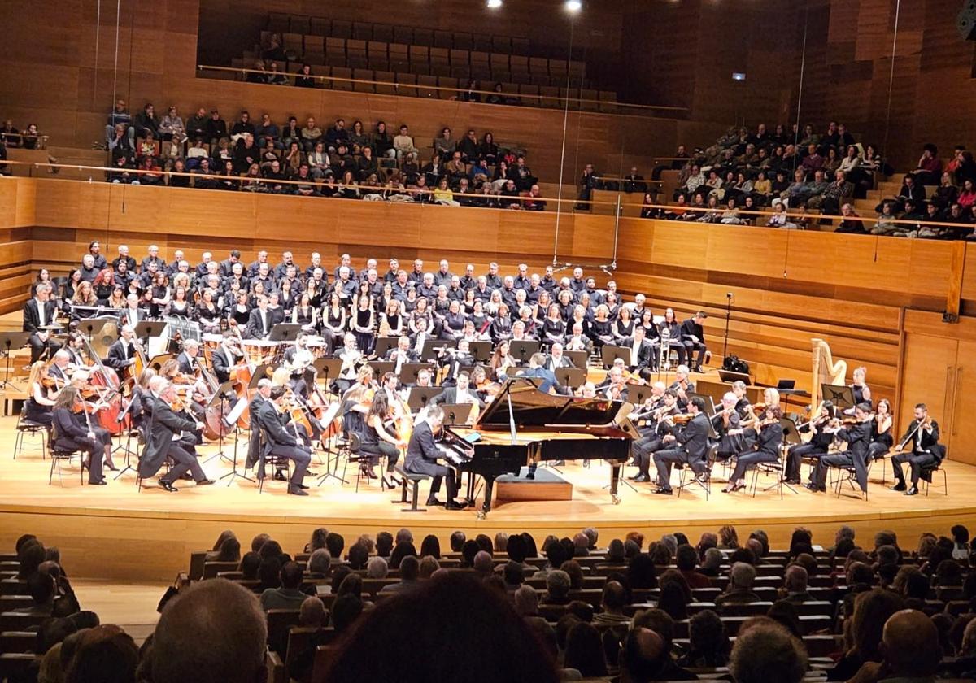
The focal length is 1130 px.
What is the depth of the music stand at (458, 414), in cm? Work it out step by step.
Endpoints: (441, 406), (472, 406)
True span ≈ 31.7 cm
Span in the image = 472 − 441 = 31 px
Depth = focal length × true span ÷ span in the image = 1130 × 31.7 ÷ 31 = 1155.5 cm
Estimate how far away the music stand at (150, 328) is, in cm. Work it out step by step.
Endpoints: (134, 329), (163, 329)
True span ≈ 34.2 cm
Span in the image = 163 − 134 = 29 px
Depth = focal length × true span ÷ span in the image = 1130 × 34.2 ÷ 29 = 1332.6 cm
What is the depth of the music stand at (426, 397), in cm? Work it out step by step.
Endpoints: (411, 412), (442, 388)
True span ≈ 41.0 cm
Span in the image = √((442 − 411)² + (412 − 388)²) = 39 px
Depth = focal length × true span ÷ span in the image = 1130 × 41.0 ÷ 39 = 1187.9 cm
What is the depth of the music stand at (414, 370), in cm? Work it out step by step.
Endpoints: (399, 374), (433, 375)
True span ≈ 39.0 cm
Span in the image = √((433 − 399)² + (375 − 374)²) = 34 px
Depth = focal length × true span ÷ span in the image = 1130 × 39.0 ÷ 34 = 1296.2 cm
